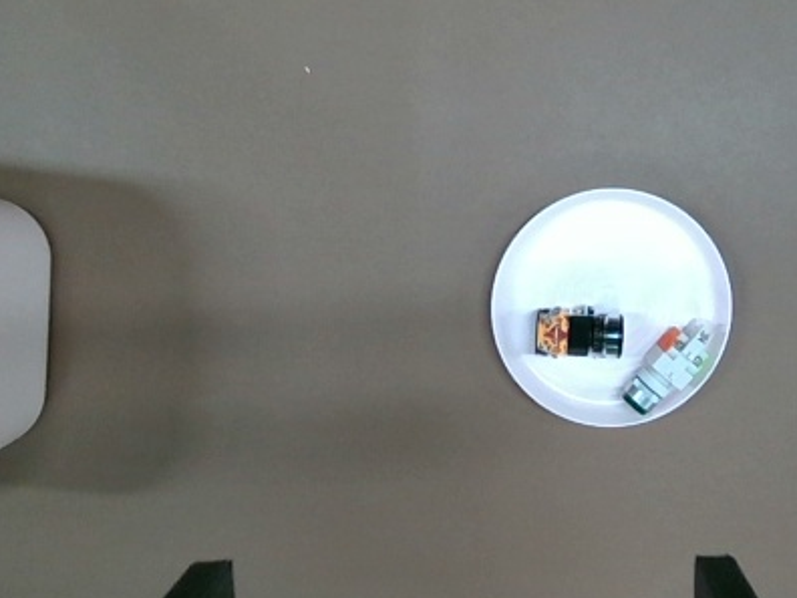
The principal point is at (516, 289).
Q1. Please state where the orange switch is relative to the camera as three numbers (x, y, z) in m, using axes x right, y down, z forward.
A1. [0.047, 0.033, 0.590]

